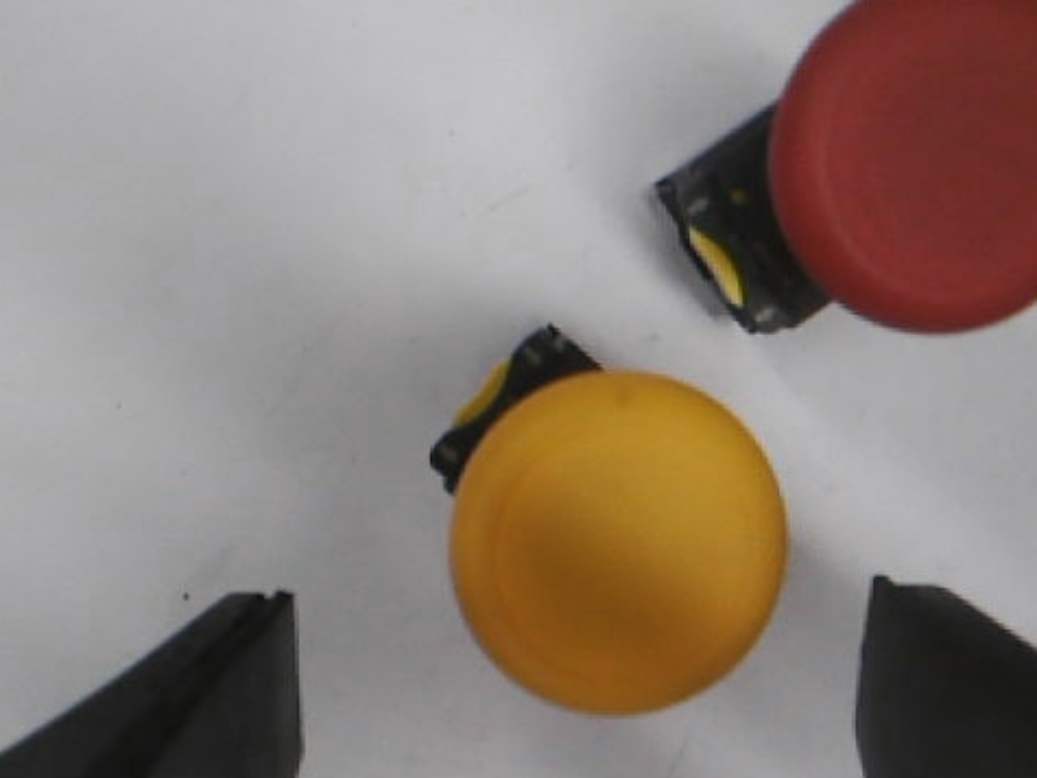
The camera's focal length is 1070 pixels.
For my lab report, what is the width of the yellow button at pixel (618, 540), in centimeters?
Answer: To grasp the yellow button at pixel (618, 540), the gripper must open about 3.8 centimeters.
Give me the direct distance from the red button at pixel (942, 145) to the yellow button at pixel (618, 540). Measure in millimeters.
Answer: In the real scene, the red button at pixel (942, 145) and the yellow button at pixel (618, 540) are separated by 56 millimeters, point to point.
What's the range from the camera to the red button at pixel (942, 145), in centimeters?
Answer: Looking through the camera, the red button at pixel (942, 145) is about 11.8 centimeters away.
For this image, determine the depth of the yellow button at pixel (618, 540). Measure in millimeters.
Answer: The z-distance from the camera to the yellow button at pixel (618, 540) is 118 millimeters.
